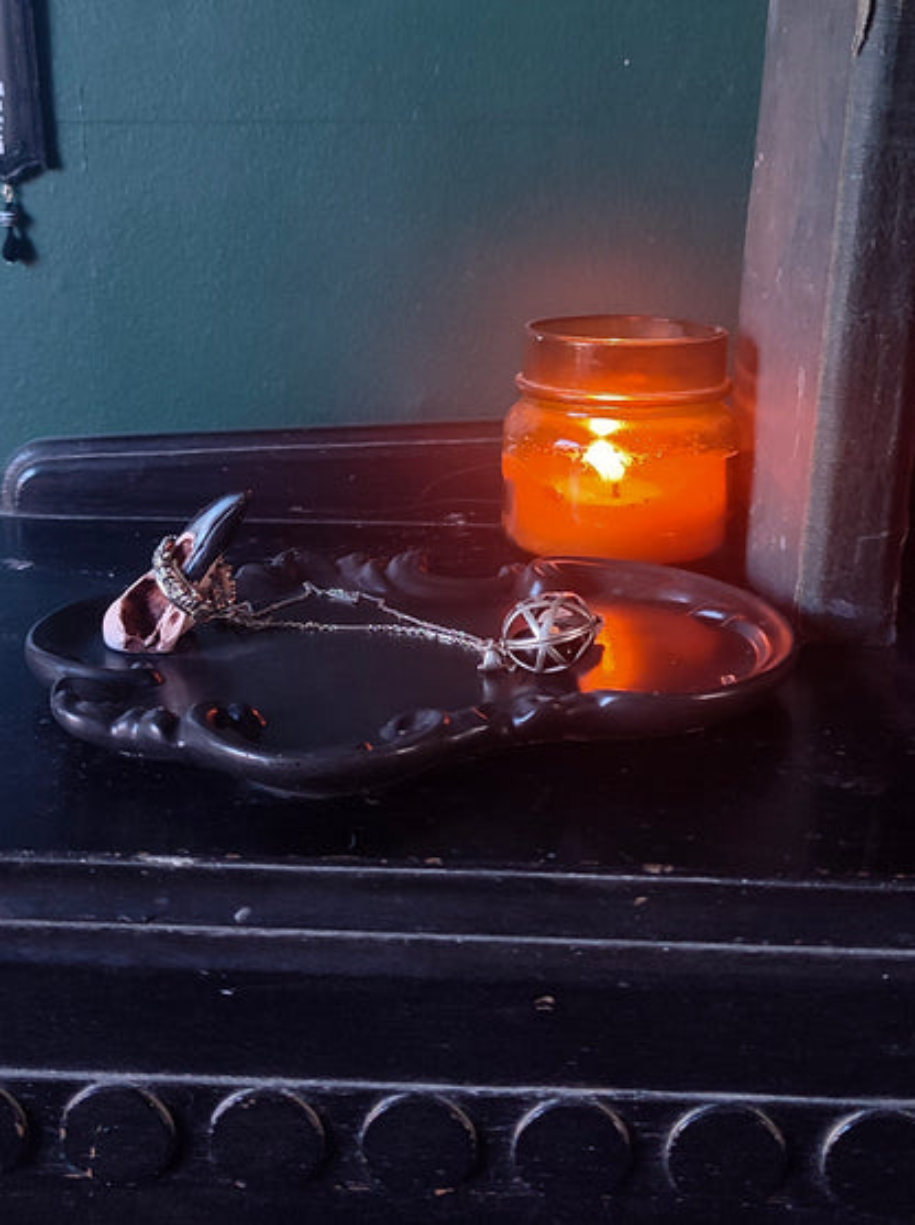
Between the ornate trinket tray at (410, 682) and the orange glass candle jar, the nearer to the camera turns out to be the ornate trinket tray.
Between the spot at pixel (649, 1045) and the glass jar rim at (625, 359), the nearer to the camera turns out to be the spot at pixel (649, 1045).
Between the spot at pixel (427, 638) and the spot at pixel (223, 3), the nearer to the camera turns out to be the spot at pixel (427, 638).
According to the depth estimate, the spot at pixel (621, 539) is 69.5 cm from the camera.
